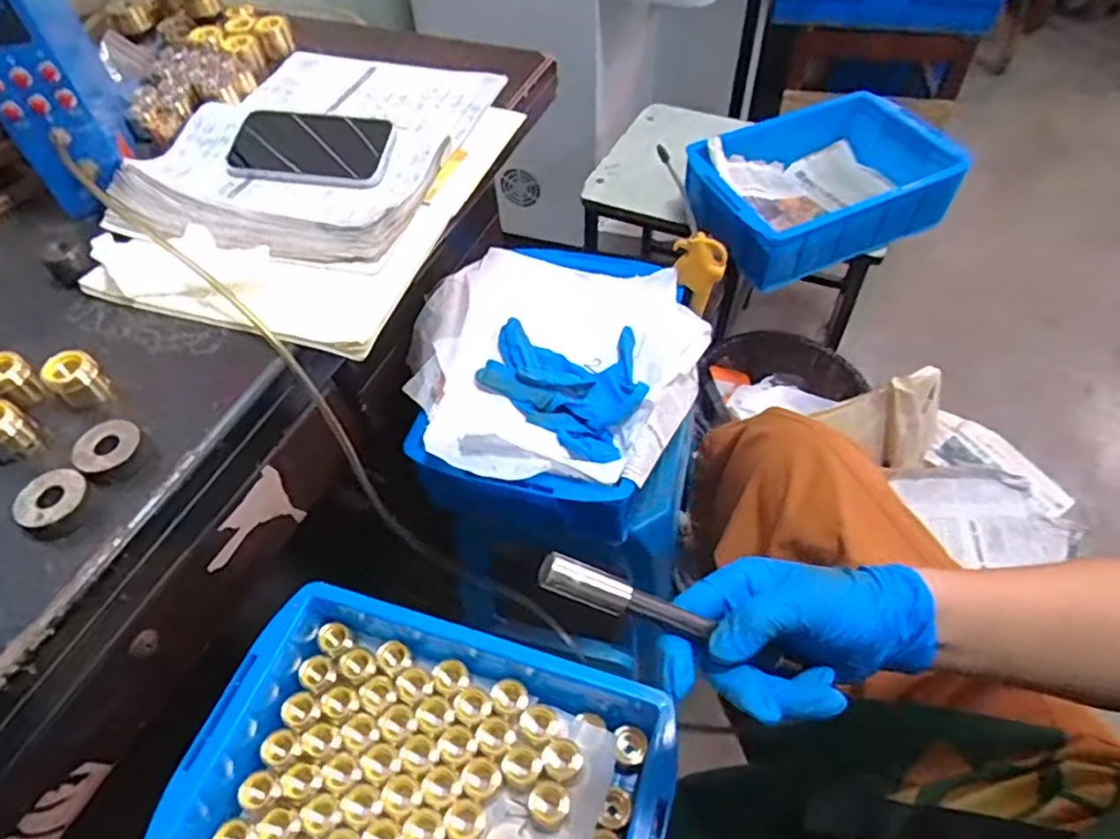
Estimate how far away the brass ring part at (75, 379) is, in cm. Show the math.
Edges: (40, 381), (110, 381)
Actual span ≈ 4.8 cm
Apparent span = 110 - 40 = 70 px
Focal length ≈ 670 px
Distance from the camera = focal length · actual span / apparent span = 670 · 4.8 / 70 = 45.9 cm
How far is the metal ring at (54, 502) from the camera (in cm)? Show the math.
Edges: (73, 468), (26, 531)
Actual span ≈ 4.8 cm
Apparent span = √((73 - 26)² + (531 - 468)²) = 79 px
Distance from the camera = focal length · actual span / apparent span = 670 · 4.8 / 79 = 40.7 cm
